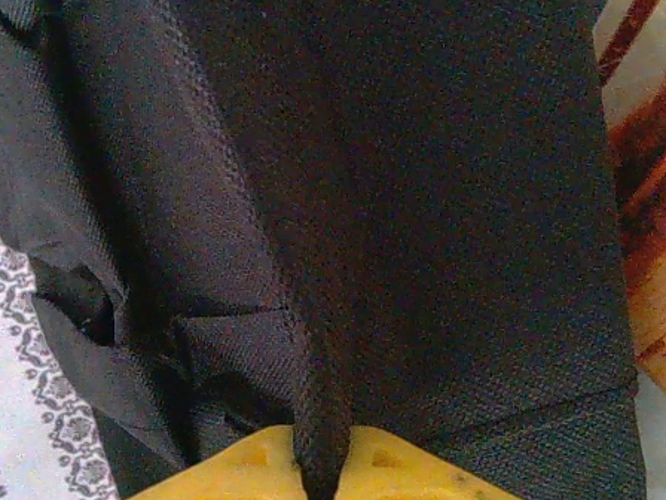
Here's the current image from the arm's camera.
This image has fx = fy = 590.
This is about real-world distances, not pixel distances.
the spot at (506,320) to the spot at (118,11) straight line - 9.1 cm
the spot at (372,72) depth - 9.5 cm
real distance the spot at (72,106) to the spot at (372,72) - 6.4 cm
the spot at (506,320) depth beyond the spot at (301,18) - 2.2 cm
